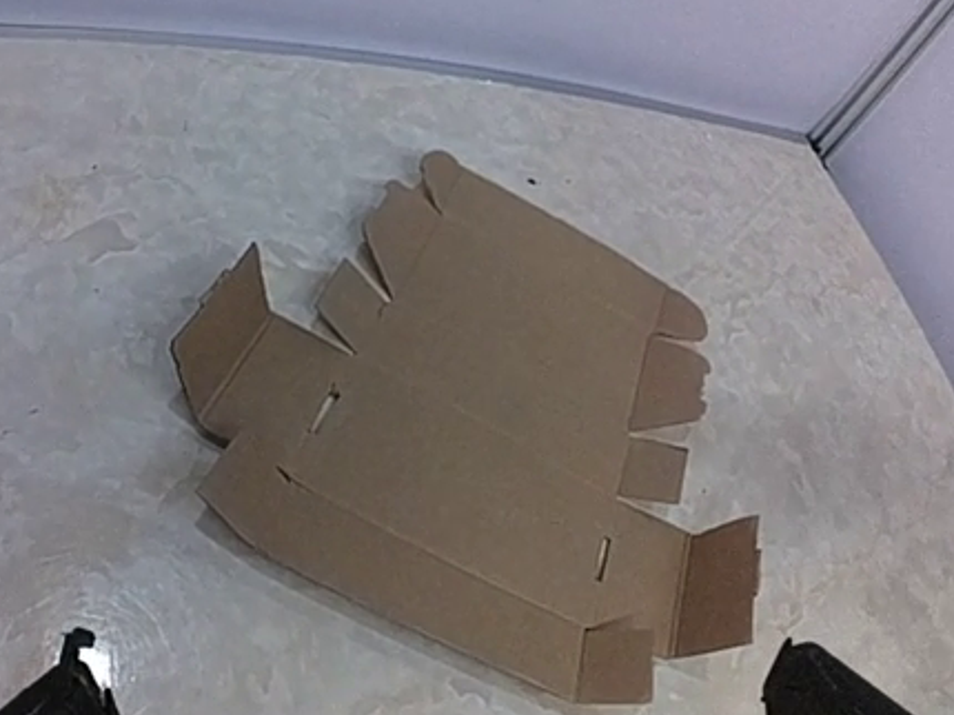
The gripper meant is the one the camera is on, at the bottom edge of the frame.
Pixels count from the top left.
Operator: In gripper-forward terms, how far away is the box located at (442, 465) from the tips? Roughly is fine.
Robot: 11 inches.
